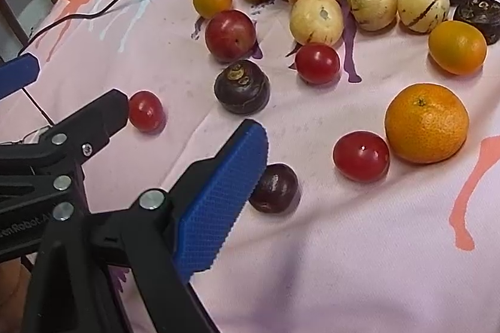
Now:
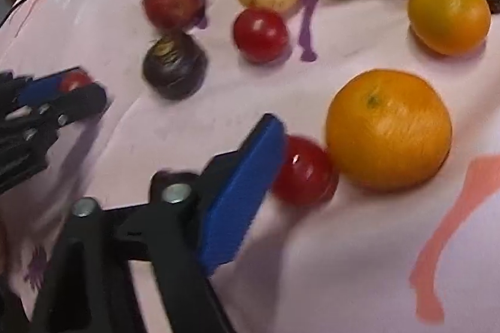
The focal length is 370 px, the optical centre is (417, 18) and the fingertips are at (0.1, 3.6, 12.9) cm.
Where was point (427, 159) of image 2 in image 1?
[456, 140]
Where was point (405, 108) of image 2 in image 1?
[442, 106]
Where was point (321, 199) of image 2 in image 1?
[382, 175]
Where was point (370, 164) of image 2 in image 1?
[421, 145]
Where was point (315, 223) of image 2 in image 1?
[379, 191]
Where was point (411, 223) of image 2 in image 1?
[446, 183]
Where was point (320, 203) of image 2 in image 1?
[381, 177]
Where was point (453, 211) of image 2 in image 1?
[473, 173]
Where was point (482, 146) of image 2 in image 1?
[487, 132]
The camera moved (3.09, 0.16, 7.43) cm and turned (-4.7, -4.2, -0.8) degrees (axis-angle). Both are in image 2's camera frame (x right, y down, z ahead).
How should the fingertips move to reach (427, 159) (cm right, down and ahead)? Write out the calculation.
In image 1: (456, 140)
Lens distortion: small
Without the rotation = (456, 140) rotated by (4.7, 4.2, 0.8) degrees = (481, 109)
Disparity in x = 481 - 427 = 54 px
Pixels from centre = 481 - 417 = 64 px
Depth = (focal length * move right - pixels from centre * move ahead) / disparity = (370 * 3.09 - 64 * 7.43) / 54 = (1143.3 - 475.52) / 54 = 667.78 / 54 = 12.4 cm
Right of the camera: about 0.3 cm
Down from the camera: about 5.0 cm
Offset = (right, down, depth) - fingertips = (0.3, 5.0, 12.4) - (0.1, 3.6, 12.9) = (0.2, 1.4, -0.5) cm
Between the fingers? maybe
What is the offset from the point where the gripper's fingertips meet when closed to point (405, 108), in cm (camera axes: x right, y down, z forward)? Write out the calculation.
In image 1: (442, 106)
Lens distortion: small
Without the rotation = (442, 106) rotated by (4.7, 4.2, 0.8) degrees = (468, 76)
Disparity in x = 468 - 405 = 63 px
Pixels from centre = 468 - 417 = 51 px
Depth = (focal length * move right - pixels from centre * move ahead) / disparity = (370 * 3.09 - 51 * 7.43) / 63 = (1143.3 - 378.93) / 63 = 764.37 / 63 = 12.1 cm
Right of the camera = (x - centre x) * depth / focal length = (405 - 417) * 12.1 / 370 = -0.4 cm
Down from the camera = (y - centre y) * depth / focal length = (108 - 18) * 12.1 / 370 = 2.9 cm
Offset = (right, down, depth) - fingertips = (-0.4, 2.9, 12.1) - (0.1, 3.6, 12.9) = (-0.5, -0.7, -0.8) cm
Between the fingers? yes
